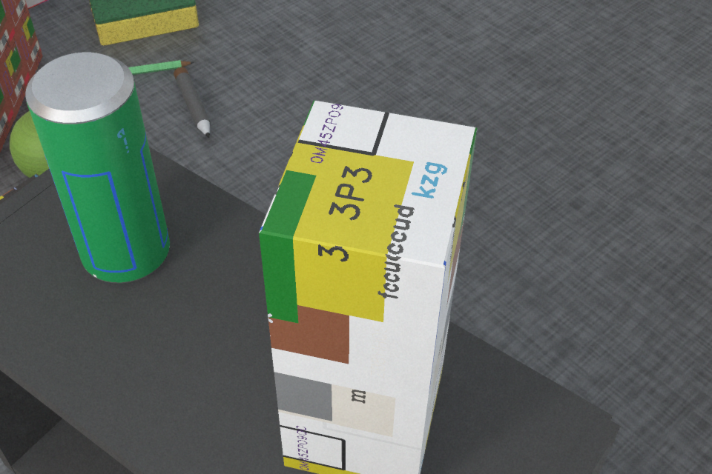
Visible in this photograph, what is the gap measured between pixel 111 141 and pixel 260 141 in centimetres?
50.1

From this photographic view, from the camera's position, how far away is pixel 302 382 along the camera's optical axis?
15.89 inches

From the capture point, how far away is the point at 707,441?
73.8 centimetres

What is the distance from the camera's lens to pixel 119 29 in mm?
1050

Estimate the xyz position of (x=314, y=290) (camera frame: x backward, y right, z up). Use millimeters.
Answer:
(-351, -16, -20)

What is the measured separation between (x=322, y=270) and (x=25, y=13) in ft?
2.553

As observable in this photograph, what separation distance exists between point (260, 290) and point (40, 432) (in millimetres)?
283

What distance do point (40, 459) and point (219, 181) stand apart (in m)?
0.328

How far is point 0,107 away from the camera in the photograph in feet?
3.084

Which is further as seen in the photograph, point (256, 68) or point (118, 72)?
point (256, 68)

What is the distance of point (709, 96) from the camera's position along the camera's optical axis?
3.320 ft

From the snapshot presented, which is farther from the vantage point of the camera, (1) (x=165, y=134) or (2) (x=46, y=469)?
(1) (x=165, y=134)

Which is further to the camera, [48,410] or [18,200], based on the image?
[48,410]

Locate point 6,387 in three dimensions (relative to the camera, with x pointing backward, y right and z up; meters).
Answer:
(-0.657, -0.248, -0.107)

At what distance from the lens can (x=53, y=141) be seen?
1.503ft

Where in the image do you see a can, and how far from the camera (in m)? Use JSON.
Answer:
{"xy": [101, 164], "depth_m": 0.469}

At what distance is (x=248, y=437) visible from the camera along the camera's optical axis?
48.1 cm

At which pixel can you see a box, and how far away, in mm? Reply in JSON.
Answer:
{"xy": [363, 285], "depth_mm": 341}

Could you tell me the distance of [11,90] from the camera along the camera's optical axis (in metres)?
0.965
